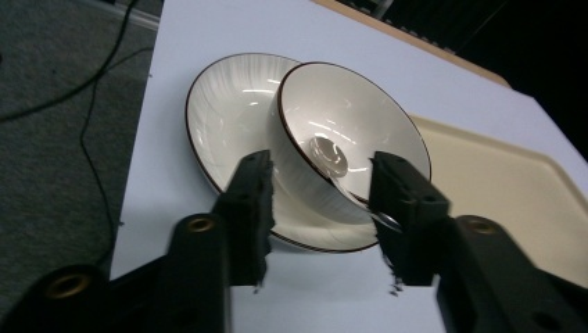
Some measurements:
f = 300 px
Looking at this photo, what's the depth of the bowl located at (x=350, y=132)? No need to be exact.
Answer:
Approx. 230 millimeters.
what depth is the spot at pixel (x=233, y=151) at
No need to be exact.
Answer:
Approx. 218 millimeters.
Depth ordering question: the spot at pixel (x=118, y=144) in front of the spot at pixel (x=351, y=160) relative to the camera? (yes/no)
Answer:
No.
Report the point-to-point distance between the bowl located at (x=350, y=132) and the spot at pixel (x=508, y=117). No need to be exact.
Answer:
Approx. 491 millimeters.
